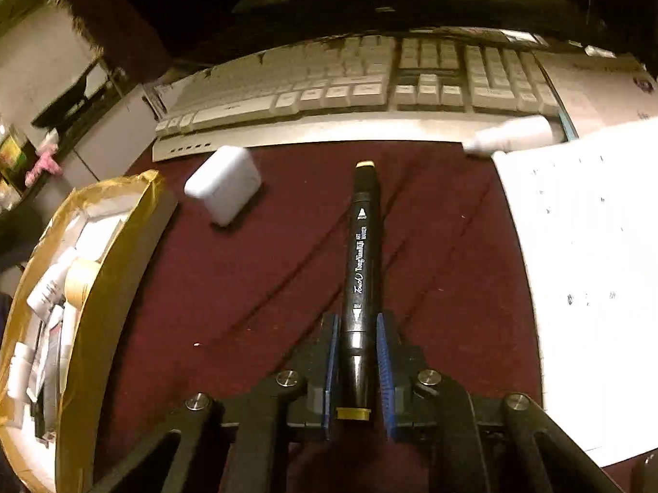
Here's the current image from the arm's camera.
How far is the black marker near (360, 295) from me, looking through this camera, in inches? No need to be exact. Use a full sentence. In this image, the depth of the black marker near (360, 295) is roughly 5 in.
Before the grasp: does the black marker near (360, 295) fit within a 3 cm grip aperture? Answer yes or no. yes
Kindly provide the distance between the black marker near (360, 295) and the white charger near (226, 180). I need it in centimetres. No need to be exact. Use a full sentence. The real-world distance between the black marker near (360, 295) and the white charger near (226, 180) is approximately 12 cm.
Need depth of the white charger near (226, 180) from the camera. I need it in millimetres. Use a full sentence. The distance from the camera to the white charger near (226, 180) is 176 mm.
